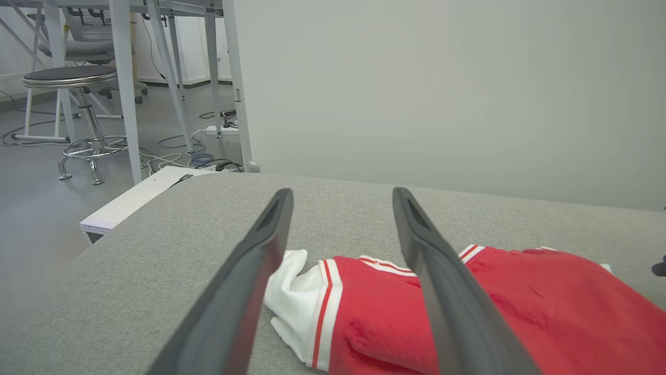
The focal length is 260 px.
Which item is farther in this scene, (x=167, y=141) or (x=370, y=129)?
(x=167, y=141)

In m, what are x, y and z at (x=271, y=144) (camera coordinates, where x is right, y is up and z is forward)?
(-0.174, 0.098, 0.728)

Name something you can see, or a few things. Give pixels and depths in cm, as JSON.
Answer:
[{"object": "stool", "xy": [69, 78], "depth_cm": 87.5}]

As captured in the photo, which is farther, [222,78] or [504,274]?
[222,78]

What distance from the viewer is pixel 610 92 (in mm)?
503

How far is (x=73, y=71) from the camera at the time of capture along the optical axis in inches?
37.24

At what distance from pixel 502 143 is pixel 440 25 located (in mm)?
309

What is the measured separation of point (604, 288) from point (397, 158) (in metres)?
0.50

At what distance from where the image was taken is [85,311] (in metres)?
0.23

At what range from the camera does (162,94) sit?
2.59 meters

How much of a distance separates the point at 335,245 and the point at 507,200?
33.1 centimetres

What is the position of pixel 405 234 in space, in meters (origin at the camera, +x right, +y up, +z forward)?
(0.025, -0.019, 0.086)

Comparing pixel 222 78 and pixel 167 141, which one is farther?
pixel 222 78

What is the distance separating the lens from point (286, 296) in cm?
19.1

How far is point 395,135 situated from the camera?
0.64m

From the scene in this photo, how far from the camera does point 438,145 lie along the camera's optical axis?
63.1cm

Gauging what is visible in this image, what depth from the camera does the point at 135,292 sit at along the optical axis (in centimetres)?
24.6

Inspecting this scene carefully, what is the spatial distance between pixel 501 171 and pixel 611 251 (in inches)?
13.51
